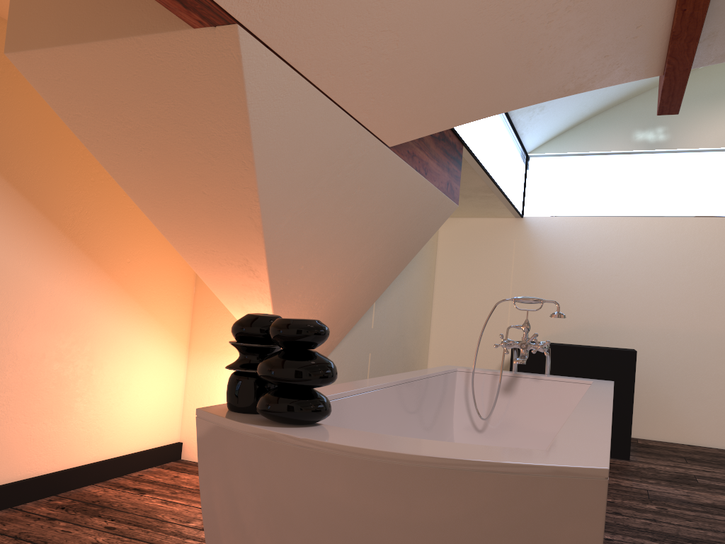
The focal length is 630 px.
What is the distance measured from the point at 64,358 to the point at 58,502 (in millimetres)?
610

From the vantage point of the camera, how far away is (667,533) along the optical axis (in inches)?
112

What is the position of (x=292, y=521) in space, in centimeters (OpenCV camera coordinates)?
(-13, 40, 112)

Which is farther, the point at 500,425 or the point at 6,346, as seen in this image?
the point at 500,425

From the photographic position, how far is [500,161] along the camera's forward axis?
4938 mm

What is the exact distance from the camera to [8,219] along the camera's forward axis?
246cm

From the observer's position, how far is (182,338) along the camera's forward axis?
3496 mm

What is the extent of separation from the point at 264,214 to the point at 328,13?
77 cm

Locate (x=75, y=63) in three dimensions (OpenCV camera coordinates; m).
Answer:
(-0.82, -0.67, 1.79)

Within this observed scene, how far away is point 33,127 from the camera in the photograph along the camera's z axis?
255 centimetres

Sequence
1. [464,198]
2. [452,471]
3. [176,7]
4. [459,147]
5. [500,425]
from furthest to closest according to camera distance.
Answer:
[464,198] → [459,147] → [500,425] → [176,7] → [452,471]

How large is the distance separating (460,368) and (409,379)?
0.79 meters

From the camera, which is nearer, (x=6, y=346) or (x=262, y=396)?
(x=262, y=396)

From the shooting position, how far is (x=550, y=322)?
5721 millimetres

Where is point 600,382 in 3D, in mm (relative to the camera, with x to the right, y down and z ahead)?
(1054, 379, 2775)

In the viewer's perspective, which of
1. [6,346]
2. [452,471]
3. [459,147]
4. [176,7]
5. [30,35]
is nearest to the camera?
[452,471]

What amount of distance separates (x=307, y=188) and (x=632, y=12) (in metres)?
1.32

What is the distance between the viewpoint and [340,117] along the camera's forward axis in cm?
213

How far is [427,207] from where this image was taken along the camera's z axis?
10.8 ft

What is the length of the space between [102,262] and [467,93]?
1805 millimetres

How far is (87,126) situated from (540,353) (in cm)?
358

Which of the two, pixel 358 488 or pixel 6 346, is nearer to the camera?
pixel 358 488

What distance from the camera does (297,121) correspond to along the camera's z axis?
1967 millimetres
